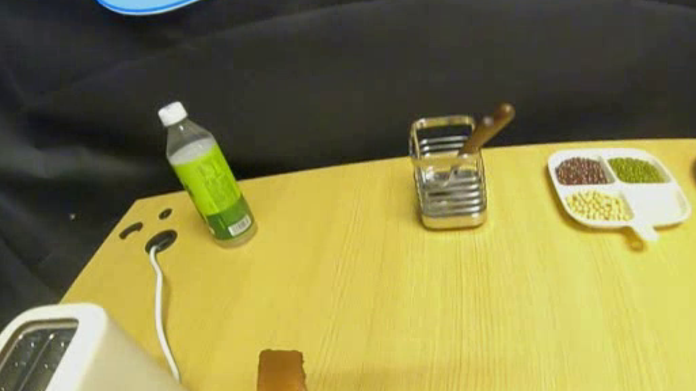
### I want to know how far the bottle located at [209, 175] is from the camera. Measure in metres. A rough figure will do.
0.53

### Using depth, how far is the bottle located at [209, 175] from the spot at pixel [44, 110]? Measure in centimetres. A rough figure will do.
48

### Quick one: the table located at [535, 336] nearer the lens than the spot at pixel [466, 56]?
yep

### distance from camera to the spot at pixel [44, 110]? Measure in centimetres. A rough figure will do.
71

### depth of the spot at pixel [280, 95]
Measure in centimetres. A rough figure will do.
68

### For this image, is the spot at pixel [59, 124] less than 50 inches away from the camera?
yep

